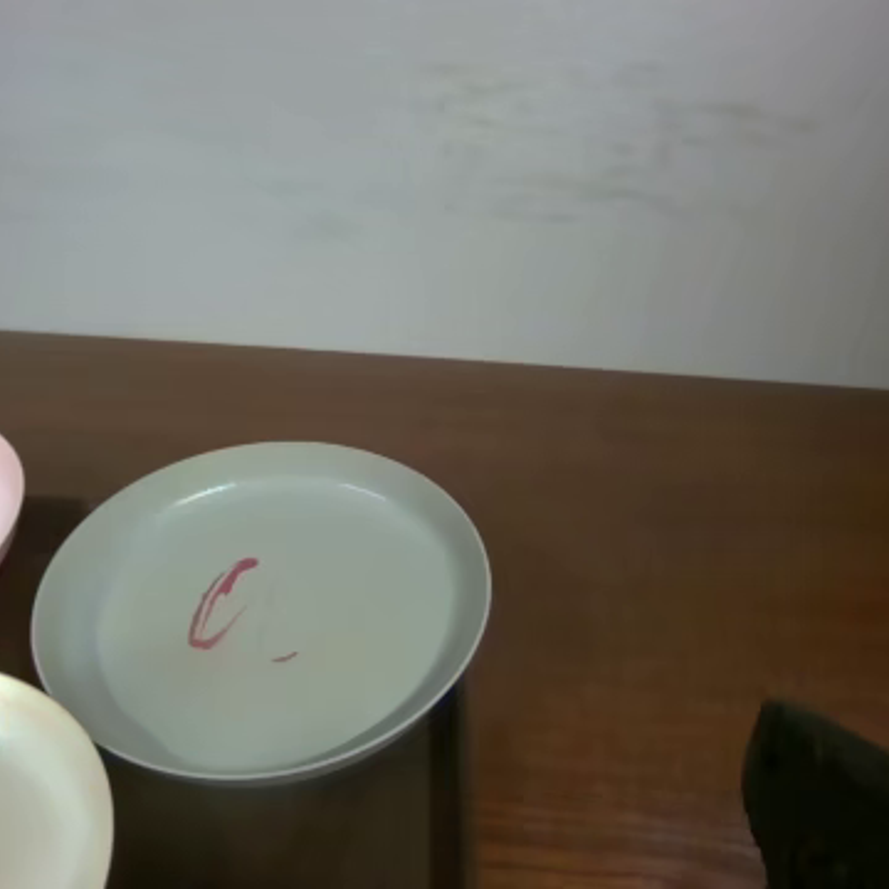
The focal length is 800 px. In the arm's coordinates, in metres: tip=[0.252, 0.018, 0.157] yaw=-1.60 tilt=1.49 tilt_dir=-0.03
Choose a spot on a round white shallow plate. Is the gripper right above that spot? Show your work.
Round white shallow plate: pixel (262, 596)
Where the gripper would land: below the picture
Error right in the picture ~ -0.038 m
Error up in the picture ~ 0.208 m
Picture right, in the arm's axes = (cos(yaw), sin(yaw)) = (cos(-1.60), sin(-1.60)) = (-0.029, -1.000)
Picture up, in the arm's axes = (-sin(yaw), cos(yaw)) = (1.000, -0.029)
Move = error right * picture right + error up * picture up = -0.038 * (-0.029, -1.000) + 0.208 * (1.000, -0.029) = (0.209, 0.032) m
New position = tip + move = (0.252, 0.018) + (0.209, 0.032) = (0.461, 0.050) m
Distance to move = sqrt(0.209**2 + 0.032**2) = 0.211 m
Lined up (within 0.02 m)? 0.211 >= 0.02, so no
